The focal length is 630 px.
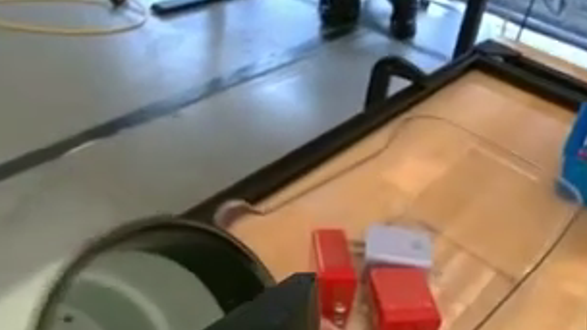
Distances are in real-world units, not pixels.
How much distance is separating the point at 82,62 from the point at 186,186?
2.846ft

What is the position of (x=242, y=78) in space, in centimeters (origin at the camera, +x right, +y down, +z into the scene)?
(-19.6, -35.1, 262.8)

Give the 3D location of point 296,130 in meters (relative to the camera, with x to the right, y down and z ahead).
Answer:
(0.019, -0.126, 2.346)

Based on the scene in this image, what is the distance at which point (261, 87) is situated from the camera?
2586 millimetres

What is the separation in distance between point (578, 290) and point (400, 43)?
2.709 meters

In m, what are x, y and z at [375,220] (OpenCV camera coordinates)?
(0.078, 0.053, 0.581)

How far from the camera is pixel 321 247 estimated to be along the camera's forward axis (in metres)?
0.476

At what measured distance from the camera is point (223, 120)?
7.681 ft

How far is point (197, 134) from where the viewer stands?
2251 mm

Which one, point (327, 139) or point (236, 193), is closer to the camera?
point (236, 193)

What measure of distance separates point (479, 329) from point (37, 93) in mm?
2178

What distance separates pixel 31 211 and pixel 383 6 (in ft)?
7.458

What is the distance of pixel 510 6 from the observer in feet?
10.141

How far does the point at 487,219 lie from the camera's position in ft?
1.974

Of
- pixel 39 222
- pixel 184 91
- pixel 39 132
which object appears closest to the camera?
pixel 39 222

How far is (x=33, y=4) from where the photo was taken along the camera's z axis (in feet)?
9.687

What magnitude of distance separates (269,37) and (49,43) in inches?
35.84

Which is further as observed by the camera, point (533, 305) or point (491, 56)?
point (491, 56)

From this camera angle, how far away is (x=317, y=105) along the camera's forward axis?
2517 mm

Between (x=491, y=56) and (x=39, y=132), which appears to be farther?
(x=39, y=132)

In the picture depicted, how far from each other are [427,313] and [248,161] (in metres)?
1.723

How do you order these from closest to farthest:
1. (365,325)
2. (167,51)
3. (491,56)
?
(365,325), (491,56), (167,51)

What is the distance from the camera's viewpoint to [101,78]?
2.492 meters
